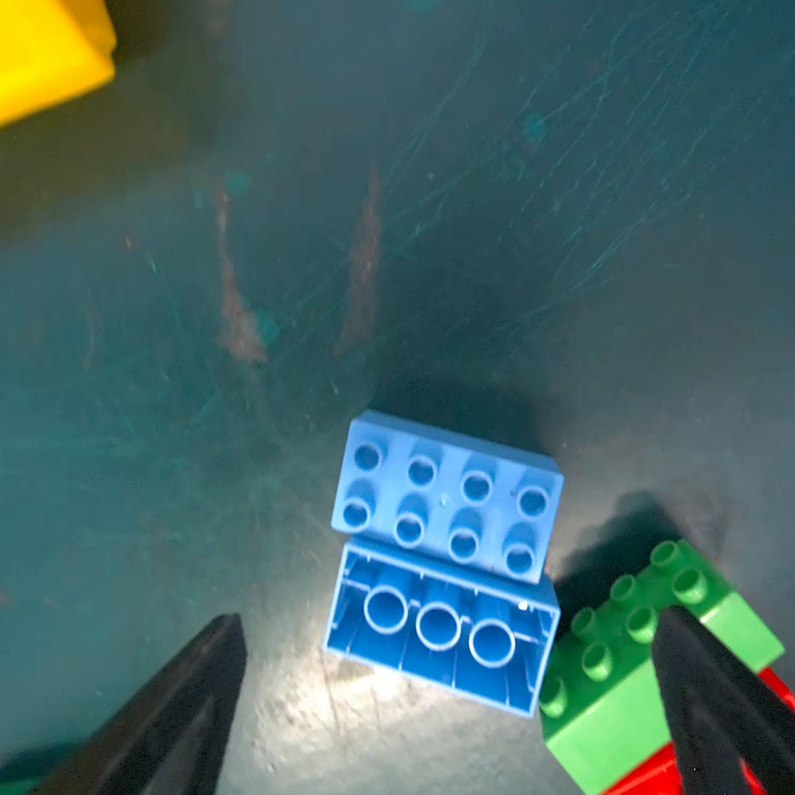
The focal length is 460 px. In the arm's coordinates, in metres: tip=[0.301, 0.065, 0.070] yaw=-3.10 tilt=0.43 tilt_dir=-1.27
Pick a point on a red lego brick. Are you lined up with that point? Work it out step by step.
Red lego brick: at (663, 789)
Going straight down, the gripper lands at: (440, 561)
Error right in the picture: about 0.063 m
Error up in the picture: about -0.059 m
Picture right, in the arm's axes = (cos(yaw), sin(yaw)) = (cos(-3.10), sin(-3.10)) = (-0.999, -0.042)
Picture up, in the arm's axes = (-sin(yaw), cos(yaw)) = (0.042, -0.999)
Move = error right * picture right + error up * picture up = 0.063 * (-0.999, -0.042) + (-0.059) * (0.042, -0.999) = (-0.065, 0.056) m
Target = tip + move = (0.301, 0.065) + (-0.065, 0.056) = (0.236, 0.121) m
Length of the move = sqrt((-0.065)^2 + 0.056^2) = 0.086 m
Lined up (within 0.02 m)? 0.086 >= 0.02, so no
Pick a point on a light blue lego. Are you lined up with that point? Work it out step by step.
Light blue lego: at (445, 494)
Going straight down, the gripper lands at: (440, 561)
Error right in the picture: about 0.001 m
Error up in the picture: about 0.018 m
Picture right, in the arm's axes = (cos(yaw), sin(yaw)) = (cos(-3.10), sin(-3.10)) = (-0.999, -0.042)
Picture up, in the arm's axes = (-sin(yaw), cos(yaw)) = (0.042, -0.999)
Move = error right * picture right + error up * picture up = 0.001 * (-0.999, -0.042) + 0.018 * (0.042, -0.999) = (0.000, -0.018) m
Target = tip + move = (0.301, 0.065) + (0.000, -0.018) = (0.301, 0.047) m
Length of the move = sqrt(0.000^2 + (-0.018)^2) = 0.018 m
Lined up (within 0.02 m)? 0.018 < 0.02, so yes
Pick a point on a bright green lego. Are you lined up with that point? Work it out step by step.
Bright green lego: at (600, 698)
Going straight down, the gripper lands at: (440, 561)
Error right in the picture: about 0.044 m
Error up in the picture: about -0.031 m
Picture right, in the arm's axes = (cos(yaw), sin(yaw)) = (cos(-3.10), sin(-3.10)) = (-0.999, -0.042)
Picture up, in the arm's axes = (-sin(yaw), cos(yaw)) = (0.042, -0.999)
Move = error right * picture right + error up * picture up = 0.044 * (-0.999, -0.042) + (-0.031) * (0.042, -0.999) = (-0.045, 0.029) m
Target = tip + move = (0.301, 0.065) + (-0.045, 0.029) = (0.256, 0.094) m
Length of the move = sqrt((-0.045)^2 + 0.029^2) = 0.054 m
Lined up (within 0.02 m)? 0.054 >= 0.02, so no
